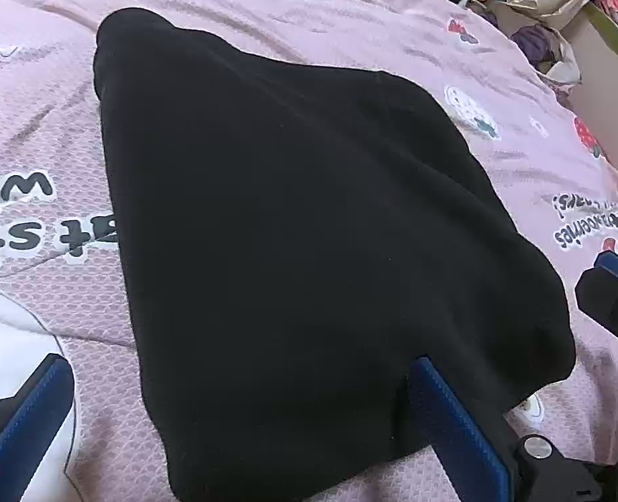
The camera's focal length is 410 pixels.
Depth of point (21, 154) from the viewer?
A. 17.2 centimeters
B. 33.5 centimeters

A. 17.2 centimeters

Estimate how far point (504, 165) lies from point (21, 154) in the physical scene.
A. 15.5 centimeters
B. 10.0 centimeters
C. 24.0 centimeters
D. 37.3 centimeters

D. 37.3 centimeters

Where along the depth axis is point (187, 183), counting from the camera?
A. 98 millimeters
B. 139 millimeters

B. 139 millimeters

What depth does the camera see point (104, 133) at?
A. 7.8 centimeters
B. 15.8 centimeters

B. 15.8 centimeters

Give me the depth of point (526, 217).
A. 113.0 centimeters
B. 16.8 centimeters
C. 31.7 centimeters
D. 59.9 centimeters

C. 31.7 centimeters

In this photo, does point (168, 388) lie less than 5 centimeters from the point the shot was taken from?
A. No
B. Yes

A. No

